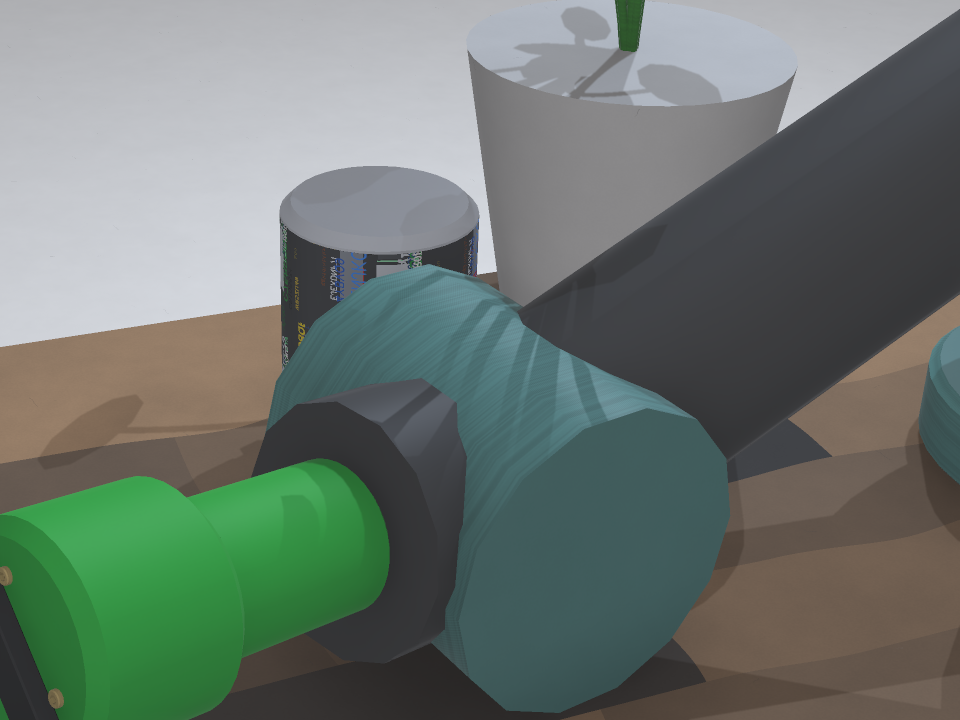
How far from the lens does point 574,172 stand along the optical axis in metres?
0.724

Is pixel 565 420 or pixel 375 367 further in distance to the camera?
pixel 375 367

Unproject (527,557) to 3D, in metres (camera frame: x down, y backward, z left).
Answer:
(0.059, -0.526, -0.014)

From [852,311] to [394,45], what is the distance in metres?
3.052

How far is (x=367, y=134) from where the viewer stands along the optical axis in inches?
122.78

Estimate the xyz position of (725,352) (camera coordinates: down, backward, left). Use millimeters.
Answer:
(-2, -565, -79)

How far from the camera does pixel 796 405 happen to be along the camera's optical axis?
0.590 m

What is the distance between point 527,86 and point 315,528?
0.273 m

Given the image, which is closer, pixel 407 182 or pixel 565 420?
pixel 565 420

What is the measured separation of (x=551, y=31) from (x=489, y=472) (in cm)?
31.5

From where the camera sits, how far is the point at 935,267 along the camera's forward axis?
58.8cm

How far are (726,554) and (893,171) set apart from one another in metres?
0.159

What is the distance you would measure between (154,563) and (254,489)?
5.8 centimetres

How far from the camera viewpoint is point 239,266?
8.619 ft

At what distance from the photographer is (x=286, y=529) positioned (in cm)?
49.6

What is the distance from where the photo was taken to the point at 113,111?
3.168 metres

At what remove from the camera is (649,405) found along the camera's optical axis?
536mm

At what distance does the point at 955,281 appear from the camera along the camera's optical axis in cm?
60.0

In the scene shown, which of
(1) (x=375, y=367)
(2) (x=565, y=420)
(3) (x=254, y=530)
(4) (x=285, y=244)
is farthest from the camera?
(4) (x=285, y=244)

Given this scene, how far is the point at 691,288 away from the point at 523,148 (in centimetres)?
18.4

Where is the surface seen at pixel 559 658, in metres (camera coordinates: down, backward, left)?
(0.094, -0.555, -0.025)

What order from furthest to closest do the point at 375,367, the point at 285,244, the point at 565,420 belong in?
1. the point at 285,244
2. the point at 375,367
3. the point at 565,420
